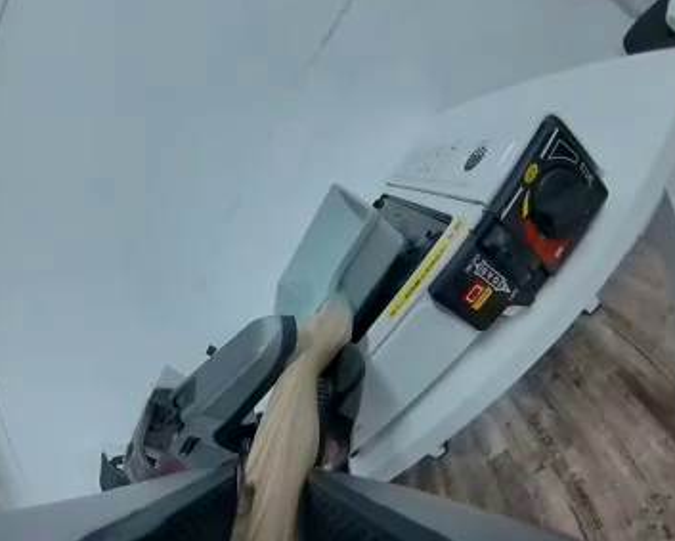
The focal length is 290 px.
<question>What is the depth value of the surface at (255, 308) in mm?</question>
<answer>828mm</answer>
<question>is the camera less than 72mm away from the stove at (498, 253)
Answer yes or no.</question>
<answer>no</answer>
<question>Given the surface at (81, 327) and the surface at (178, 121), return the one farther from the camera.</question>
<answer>the surface at (81, 327)</answer>
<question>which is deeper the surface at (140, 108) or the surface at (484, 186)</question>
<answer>the surface at (140, 108)</answer>
